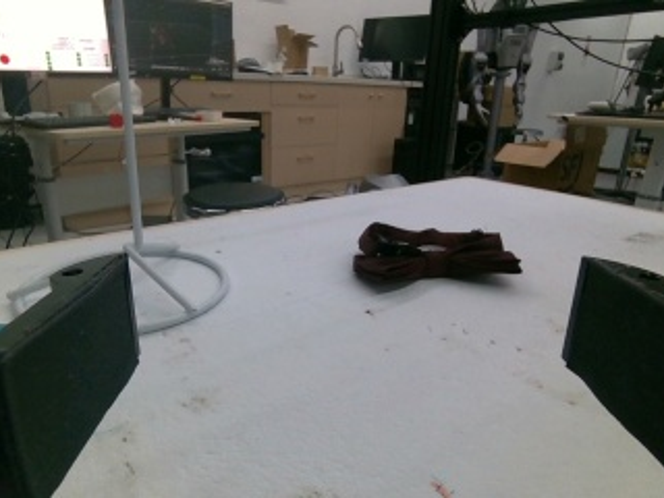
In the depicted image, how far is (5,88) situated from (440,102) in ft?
6.348

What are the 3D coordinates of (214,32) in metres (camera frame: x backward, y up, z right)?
(-1.891, 0.928, -0.502)

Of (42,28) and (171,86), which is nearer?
(42,28)

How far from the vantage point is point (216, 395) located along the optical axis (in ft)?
0.675

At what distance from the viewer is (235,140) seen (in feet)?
9.078

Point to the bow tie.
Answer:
(434, 254)

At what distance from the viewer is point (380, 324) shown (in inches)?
11.01

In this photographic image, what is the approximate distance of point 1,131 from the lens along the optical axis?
7.882 ft

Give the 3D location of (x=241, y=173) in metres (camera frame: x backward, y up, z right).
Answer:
(-2.863, 0.486, -0.582)

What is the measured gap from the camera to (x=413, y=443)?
18.6 cm

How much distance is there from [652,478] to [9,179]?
2.793m

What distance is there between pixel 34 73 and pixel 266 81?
1.475m

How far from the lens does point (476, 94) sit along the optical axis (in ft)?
11.686

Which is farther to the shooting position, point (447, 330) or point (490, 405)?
point (447, 330)

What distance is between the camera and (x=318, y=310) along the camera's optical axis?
29.3 centimetres

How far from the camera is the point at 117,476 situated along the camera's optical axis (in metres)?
0.159

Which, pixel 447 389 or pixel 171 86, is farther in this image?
pixel 171 86

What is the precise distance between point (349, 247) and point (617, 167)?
4.238 meters
